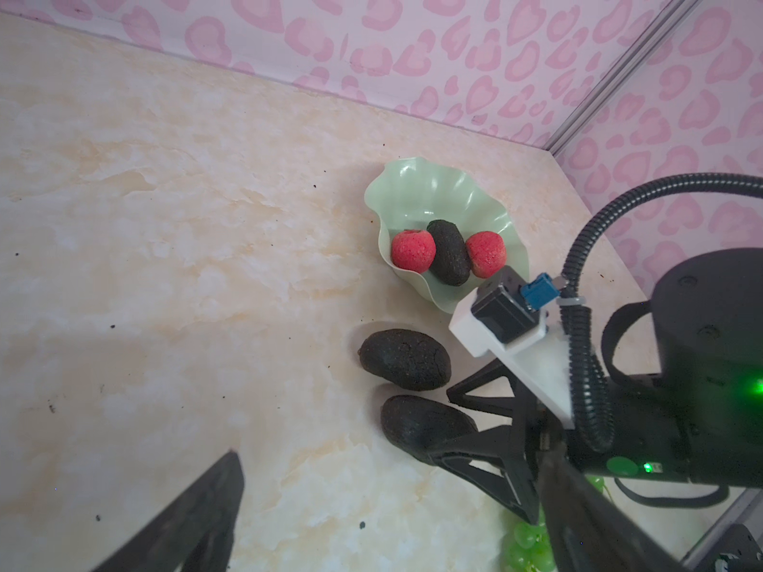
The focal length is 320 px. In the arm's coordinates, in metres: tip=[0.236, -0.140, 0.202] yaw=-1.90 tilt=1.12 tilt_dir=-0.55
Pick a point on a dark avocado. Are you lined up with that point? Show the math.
Dark avocado: at (398, 354)
Spot straight below the gripper: (278, 508)
Offset right in the image ~ 0.079 m
Offset up in the image ~ 0.109 m
Image right, in the arm's axes = (cos(yaw), sin(yaw)) = (cos(-1.90), sin(-1.90)) = (-0.323, -0.946)
Image up, in the arm's axes = (-sin(yaw), cos(yaw)) = (0.946, -0.323)
Move = offset right * image right + offset up * image up = 0.079 * (-0.323, -0.946) + 0.109 * (0.946, -0.323) = (0.078, -0.110) m
Target = tip + move = (0.236, -0.140) + (0.078, -0.110) = (0.314, -0.250) m
Length of the move = sqrt(0.078**2 + (-0.110)**2) = 0.135 m
Lined up (within 0.02 m)? 0.135 >= 0.02, so no
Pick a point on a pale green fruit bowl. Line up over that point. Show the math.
Pale green fruit bowl: at (417, 192)
Spot straight below the gripper: (278, 508)
Offset right in the image ~ 0.119 m
Offset up in the image ~ 0.342 m
Image right, in the arm's axes = (cos(yaw), sin(yaw)) = (cos(-1.90), sin(-1.90)) = (-0.323, -0.946)
Image up, in the arm's axes = (-sin(yaw), cos(yaw)) = (0.946, -0.323)
Move = offset right * image right + offset up * image up = 0.119 * (-0.323, -0.946) + 0.342 * (0.946, -0.323) = (0.285, -0.223) m
Target = tip + move = (0.236, -0.140) + (0.285, -0.223) = (0.521, -0.363) m
Length of the move = sqrt(0.285**2 + (-0.223)**2) = 0.362 m
Lined up already (within 0.02 m)? 0.362 >= 0.02, so no
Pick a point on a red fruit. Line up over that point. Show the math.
Red fruit: at (484, 244)
Spot straight below the gripper: (278, 508)
Offset right in the image ~ 0.196 m
Offset up in the image ~ 0.261 m
Image right, in the arm's axes = (cos(yaw), sin(yaw)) = (cos(-1.90), sin(-1.90)) = (-0.323, -0.946)
Image up, in the arm's axes = (-sin(yaw), cos(yaw)) = (0.946, -0.323)
Move = offset right * image right + offset up * image up = 0.196 * (-0.323, -0.946) + 0.261 * (0.946, -0.323) = (0.184, -0.270) m
Target = tip + move = (0.236, -0.140) + (0.184, -0.270) = (0.420, -0.410) m
Length of the move = sqrt(0.184**2 + (-0.270)**2) = 0.327 m
Lined up already (within 0.02 m)? 0.327 >= 0.02, so no
